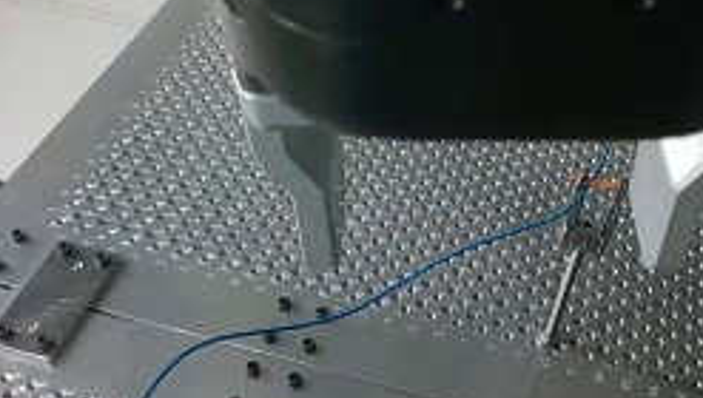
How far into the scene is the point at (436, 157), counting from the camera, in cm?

I'd say 77.4 cm.

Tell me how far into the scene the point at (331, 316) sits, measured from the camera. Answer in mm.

About 642 mm from the camera.

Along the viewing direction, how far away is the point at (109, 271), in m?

About 0.664 m.

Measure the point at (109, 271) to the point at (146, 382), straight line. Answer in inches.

Estimated: 4.1 in.

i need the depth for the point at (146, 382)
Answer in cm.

Roughly 60.0 cm.

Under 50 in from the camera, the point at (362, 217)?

Yes

